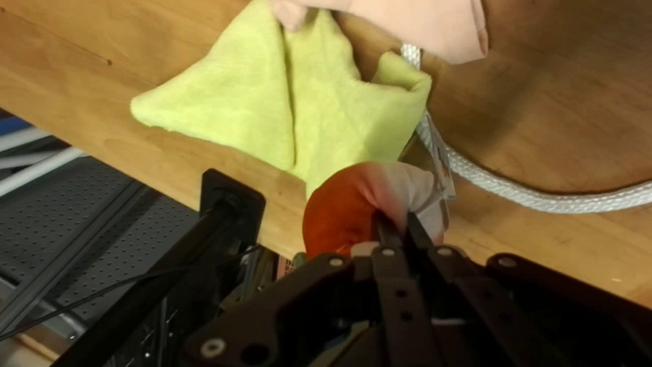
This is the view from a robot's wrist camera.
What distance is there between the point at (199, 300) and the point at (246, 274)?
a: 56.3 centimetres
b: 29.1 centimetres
b

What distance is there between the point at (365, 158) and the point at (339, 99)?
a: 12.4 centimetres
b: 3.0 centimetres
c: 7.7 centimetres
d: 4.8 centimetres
d

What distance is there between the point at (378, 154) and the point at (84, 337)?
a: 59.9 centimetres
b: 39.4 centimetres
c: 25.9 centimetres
c

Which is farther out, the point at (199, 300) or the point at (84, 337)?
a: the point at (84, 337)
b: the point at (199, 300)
b

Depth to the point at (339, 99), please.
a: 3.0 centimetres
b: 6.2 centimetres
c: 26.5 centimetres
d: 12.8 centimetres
c

